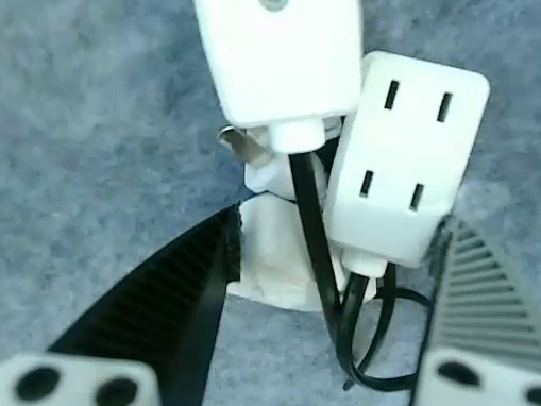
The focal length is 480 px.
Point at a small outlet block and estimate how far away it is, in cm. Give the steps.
Pixel: (404, 155)
Edges: (372, 254), (430, 63)
Apparent span = √((430 − 372)² + (254 − 63)²) = 200 px
Real span ≈ 5.0 cm
Distance = focal length × real span / apparent span = 480 × 5.0 / 200 = 12.0 cm
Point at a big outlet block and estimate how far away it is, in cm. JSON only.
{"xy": [270, 5], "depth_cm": 8.6}
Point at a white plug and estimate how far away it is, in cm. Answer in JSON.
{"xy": [270, 260], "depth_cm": 13.0}
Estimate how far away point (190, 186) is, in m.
0.147
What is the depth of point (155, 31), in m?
0.120
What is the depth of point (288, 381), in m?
0.210
